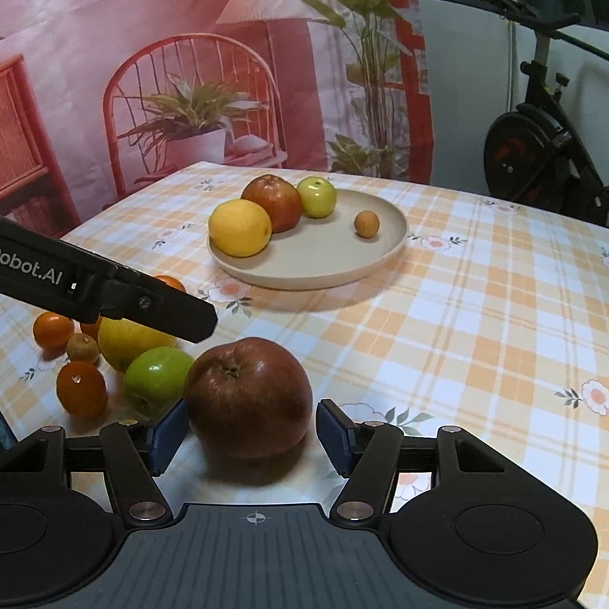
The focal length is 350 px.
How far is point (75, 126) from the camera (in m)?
0.616
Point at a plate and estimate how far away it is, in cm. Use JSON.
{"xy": [363, 273], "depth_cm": 26.7}
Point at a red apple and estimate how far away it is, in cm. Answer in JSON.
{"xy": [249, 396], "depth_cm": 12.8}
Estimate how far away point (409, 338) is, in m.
0.229
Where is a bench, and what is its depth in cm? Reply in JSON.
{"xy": [481, 325], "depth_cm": 22.1}
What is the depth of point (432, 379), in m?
0.198
